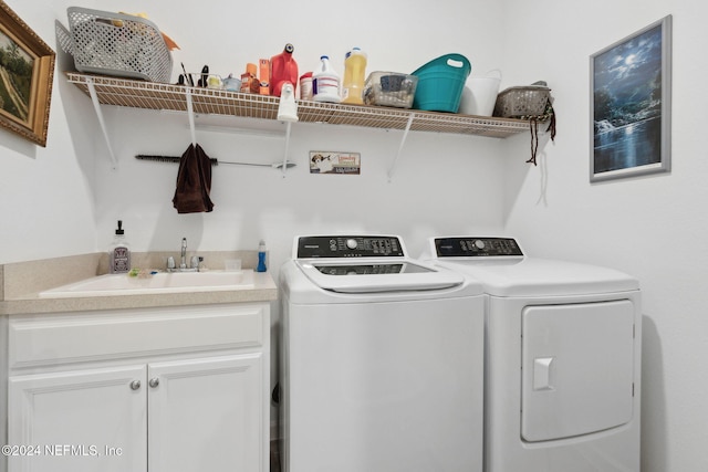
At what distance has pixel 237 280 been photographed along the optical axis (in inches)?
62.6

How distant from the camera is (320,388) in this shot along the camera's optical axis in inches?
43.8

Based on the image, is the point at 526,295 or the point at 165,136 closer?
the point at 526,295

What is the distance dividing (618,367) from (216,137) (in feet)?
7.13

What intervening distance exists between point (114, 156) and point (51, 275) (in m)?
0.69

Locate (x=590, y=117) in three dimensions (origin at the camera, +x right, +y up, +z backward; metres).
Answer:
(1.20, 0.60, -1.64)

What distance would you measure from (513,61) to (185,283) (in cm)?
245

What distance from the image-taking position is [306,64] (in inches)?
75.5

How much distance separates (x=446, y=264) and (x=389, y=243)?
0.37 m

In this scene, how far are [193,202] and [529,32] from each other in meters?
2.27

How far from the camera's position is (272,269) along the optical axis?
1907 millimetres

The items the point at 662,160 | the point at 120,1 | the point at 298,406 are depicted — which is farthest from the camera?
the point at 120,1

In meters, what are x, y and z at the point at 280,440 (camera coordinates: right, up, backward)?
(-0.39, -1.09, -1.73)

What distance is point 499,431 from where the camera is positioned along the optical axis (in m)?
1.21

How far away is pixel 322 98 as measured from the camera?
158cm

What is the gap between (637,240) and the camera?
1.44 meters

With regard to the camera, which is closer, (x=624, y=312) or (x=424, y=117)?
(x=624, y=312)

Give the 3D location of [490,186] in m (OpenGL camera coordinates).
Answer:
(0.96, 0.35, -2.28)

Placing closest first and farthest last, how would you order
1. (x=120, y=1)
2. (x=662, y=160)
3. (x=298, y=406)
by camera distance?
(x=298, y=406)
(x=662, y=160)
(x=120, y=1)

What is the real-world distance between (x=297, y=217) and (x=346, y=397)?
1099 mm

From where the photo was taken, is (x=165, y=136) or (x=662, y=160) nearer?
(x=662, y=160)

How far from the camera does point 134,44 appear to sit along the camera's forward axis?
4.44 feet

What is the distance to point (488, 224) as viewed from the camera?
228 cm
